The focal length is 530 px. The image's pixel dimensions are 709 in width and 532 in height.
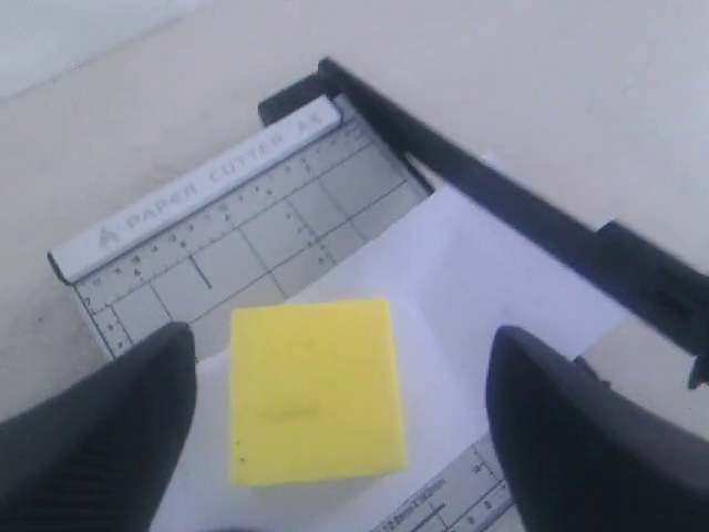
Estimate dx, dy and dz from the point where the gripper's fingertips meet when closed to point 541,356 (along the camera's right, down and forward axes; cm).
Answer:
(3.8, -0.6, -1.7)

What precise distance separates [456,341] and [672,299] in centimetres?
9.7

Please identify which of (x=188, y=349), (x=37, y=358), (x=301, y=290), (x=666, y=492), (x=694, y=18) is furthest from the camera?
(x=694, y=18)

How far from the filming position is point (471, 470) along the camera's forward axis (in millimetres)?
239

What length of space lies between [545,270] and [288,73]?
0.696 ft

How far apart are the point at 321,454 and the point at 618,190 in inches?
10.29

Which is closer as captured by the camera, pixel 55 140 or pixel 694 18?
pixel 55 140

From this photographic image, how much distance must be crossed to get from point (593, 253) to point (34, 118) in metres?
0.33

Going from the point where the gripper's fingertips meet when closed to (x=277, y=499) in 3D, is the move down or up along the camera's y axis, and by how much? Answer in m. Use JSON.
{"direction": "down", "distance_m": 0.082}

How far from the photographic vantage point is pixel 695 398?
11.52 inches

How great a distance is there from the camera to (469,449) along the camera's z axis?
0.795 ft

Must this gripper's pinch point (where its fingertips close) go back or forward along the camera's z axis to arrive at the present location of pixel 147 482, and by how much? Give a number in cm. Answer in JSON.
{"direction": "back", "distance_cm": 2.6}

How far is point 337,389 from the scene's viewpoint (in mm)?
191

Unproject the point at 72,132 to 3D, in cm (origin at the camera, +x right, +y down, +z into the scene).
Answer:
(-17.2, -6.9, 33.9)

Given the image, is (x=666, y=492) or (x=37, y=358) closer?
(x=666, y=492)

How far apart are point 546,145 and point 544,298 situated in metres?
0.13

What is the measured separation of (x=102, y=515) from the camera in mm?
77

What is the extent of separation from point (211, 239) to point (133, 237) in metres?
0.04

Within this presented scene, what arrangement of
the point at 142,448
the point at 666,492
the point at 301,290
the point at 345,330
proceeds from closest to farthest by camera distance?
the point at 666,492 → the point at 142,448 → the point at 345,330 → the point at 301,290

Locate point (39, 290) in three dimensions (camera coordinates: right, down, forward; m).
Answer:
(-0.170, 0.027, 0.299)

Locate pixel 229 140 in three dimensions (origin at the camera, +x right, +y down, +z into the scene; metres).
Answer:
(-0.075, -0.065, 0.342)

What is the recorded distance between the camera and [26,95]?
34.8 centimetres

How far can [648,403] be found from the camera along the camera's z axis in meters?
0.29

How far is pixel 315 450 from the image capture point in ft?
0.60

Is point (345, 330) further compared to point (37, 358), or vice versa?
point (37, 358)

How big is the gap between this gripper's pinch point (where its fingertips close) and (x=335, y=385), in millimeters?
74

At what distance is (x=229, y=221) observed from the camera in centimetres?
27.9
